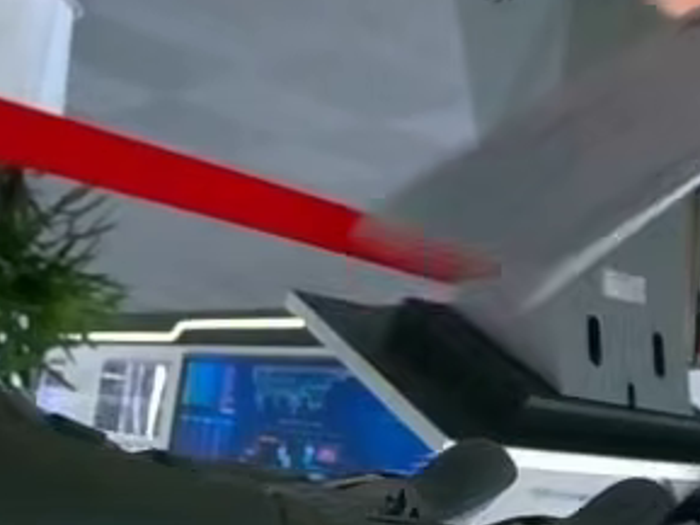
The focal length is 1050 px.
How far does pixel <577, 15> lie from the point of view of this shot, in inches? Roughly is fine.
44

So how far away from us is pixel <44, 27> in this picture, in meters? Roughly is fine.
2.96

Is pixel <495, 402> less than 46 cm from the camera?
no

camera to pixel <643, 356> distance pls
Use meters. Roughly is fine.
1.07

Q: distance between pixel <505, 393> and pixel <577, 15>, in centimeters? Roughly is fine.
43

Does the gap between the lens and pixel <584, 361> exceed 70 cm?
yes

